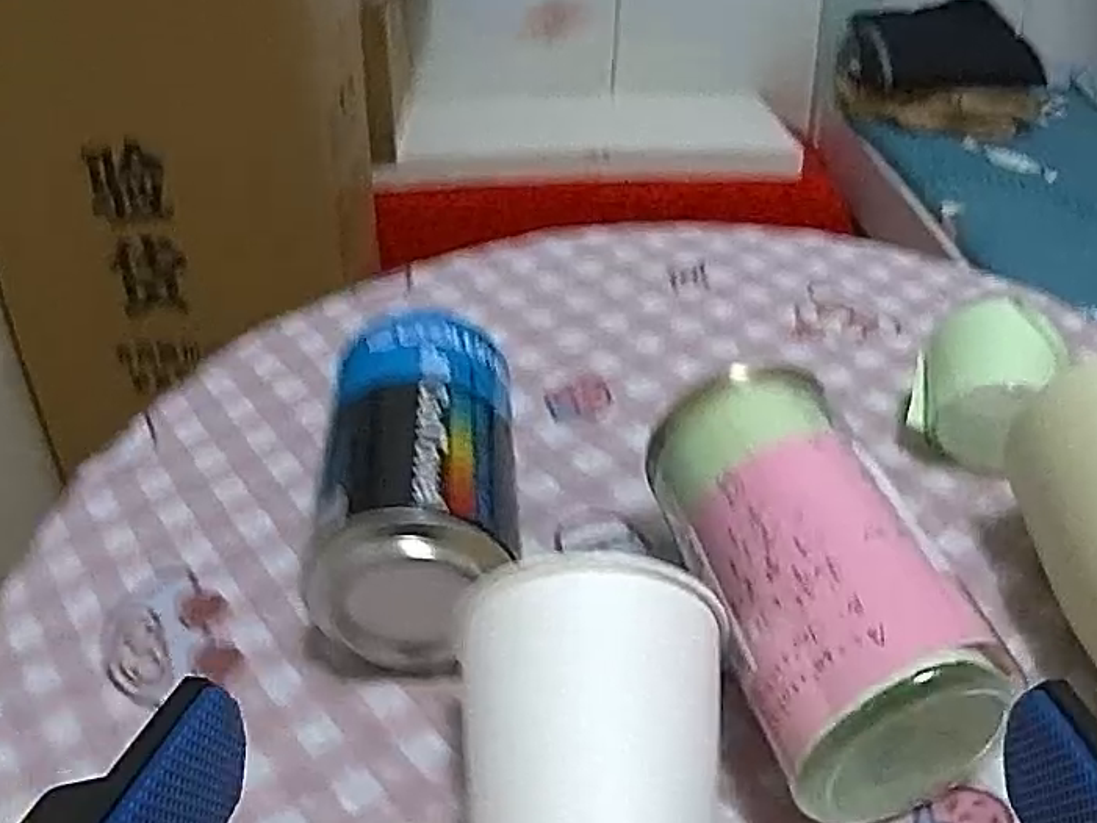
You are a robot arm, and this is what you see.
If this photo were rotated 90 degrees clockwise, would the blue-and-black can at column 412, row 504 end up above or below the small green cup at column 983, row 379?

Above.

Claim one: the white paper cup at column 590, row 754 sits left of the blue-and-black can at column 412, row 504. Claim two: the white paper cup at column 590, row 754 sits right of the blue-and-black can at column 412, row 504. Which claim is true, the second claim or the first claim?

The second claim.

For someone standing behind the camera and looking the same way, is the small green cup at column 983, row 379 to their left or right?

Right.

Which one, the pink-and-green can at column 827, row 582 or the white paper cup at column 590, row 754, is not the rightmost of the two?

The white paper cup.

In pixel coordinates with the origin at the top-left and y increasing downward, which has the smaller y value: the blue-and-black can at column 412, row 504 or the white paper cup at column 590, row 754?

The blue-and-black can.

